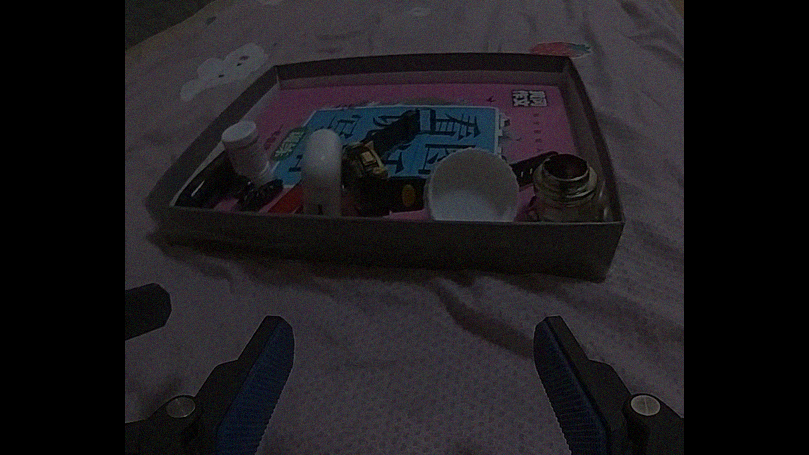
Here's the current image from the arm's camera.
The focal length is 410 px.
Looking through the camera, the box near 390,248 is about 8.7 inches away.
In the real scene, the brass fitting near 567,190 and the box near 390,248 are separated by 3.9 inches, point to point.
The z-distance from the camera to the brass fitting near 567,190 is 8.1 inches.
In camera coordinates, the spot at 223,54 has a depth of 20.8 inches.
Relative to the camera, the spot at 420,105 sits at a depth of 13.7 inches.
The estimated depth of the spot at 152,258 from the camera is 9.9 inches.
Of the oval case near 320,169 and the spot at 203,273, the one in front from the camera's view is the oval case near 320,169.
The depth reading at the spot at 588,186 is 8.0 inches.
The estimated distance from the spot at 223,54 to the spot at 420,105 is 14.3 inches.
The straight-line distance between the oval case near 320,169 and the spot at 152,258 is 6.0 inches.
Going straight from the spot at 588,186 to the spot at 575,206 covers 0.5 inches.
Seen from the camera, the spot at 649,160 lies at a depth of 10.4 inches.
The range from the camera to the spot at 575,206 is 8.1 inches.
